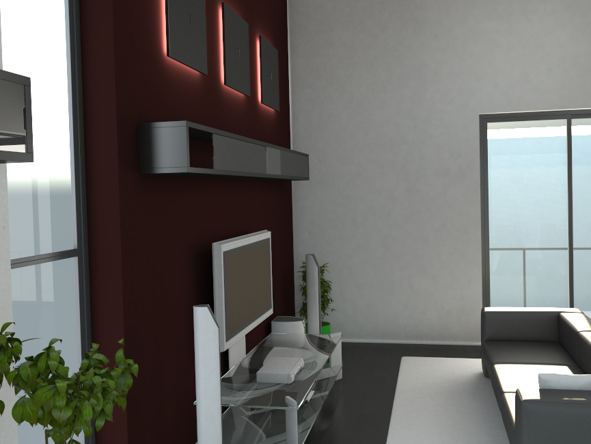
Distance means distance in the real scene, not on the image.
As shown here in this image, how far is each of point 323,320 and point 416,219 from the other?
1682mm

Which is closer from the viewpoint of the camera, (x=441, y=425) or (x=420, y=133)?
(x=441, y=425)

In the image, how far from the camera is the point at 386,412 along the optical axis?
5053mm

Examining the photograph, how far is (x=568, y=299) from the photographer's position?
6.96m

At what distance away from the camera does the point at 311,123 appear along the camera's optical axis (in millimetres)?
7404

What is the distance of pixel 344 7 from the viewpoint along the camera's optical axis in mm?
7244

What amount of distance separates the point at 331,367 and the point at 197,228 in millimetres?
2244

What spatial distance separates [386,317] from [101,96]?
489 cm

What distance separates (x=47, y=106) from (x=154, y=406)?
189cm

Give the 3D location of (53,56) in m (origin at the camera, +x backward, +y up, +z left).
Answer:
(-3.15, 0.86, 1.26)

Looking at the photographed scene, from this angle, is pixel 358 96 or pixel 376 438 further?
pixel 358 96

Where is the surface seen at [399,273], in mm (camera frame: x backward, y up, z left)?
(-7270, -614, -1248)

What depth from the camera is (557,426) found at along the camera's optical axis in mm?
3323

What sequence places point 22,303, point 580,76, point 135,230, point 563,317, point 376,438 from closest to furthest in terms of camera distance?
point 22,303 → point 135,230 → point 376,438 → point 563,317 → point 580,76

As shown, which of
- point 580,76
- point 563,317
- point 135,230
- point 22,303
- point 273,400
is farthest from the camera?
point 580,76

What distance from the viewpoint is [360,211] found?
7.33 meters

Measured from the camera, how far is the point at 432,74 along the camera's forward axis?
7.06m

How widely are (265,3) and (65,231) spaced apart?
4058 millimetres

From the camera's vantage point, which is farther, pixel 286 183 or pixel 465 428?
pixel 286 183

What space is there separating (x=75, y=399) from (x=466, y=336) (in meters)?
6.16

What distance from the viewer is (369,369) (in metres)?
6.29

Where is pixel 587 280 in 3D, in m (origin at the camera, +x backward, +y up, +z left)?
(-6.93, -0.67, -3.36)

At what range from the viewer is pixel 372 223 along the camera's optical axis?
7.31m
